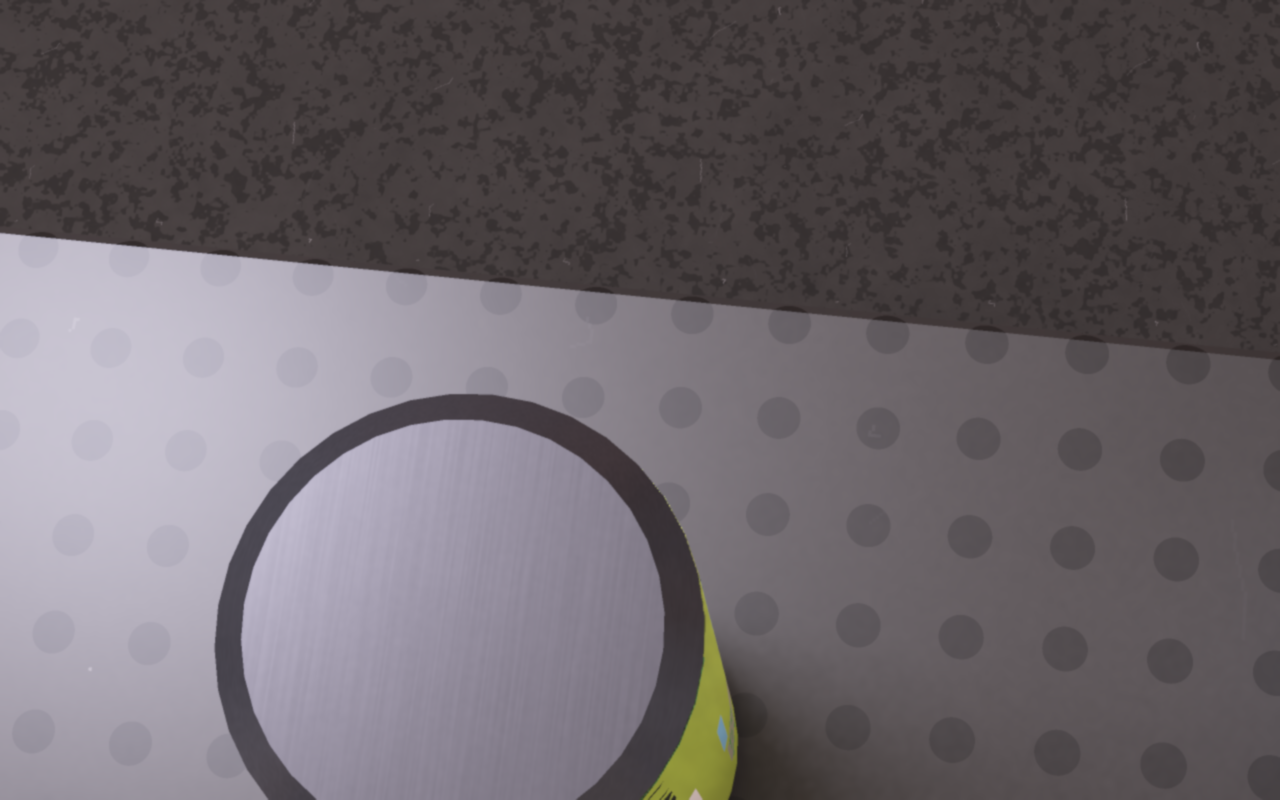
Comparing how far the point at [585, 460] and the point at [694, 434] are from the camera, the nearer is the point at [585, 460].
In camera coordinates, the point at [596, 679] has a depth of 21.0 centimetres.
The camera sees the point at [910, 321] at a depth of 35.8 centimetres.
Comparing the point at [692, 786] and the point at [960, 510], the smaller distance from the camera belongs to the point at [692, 786].
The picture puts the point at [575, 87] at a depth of 107.3 centimetres.
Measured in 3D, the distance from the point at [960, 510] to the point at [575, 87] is 75.4 centimetres.
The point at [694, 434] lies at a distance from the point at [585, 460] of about 13.9 centimetres.
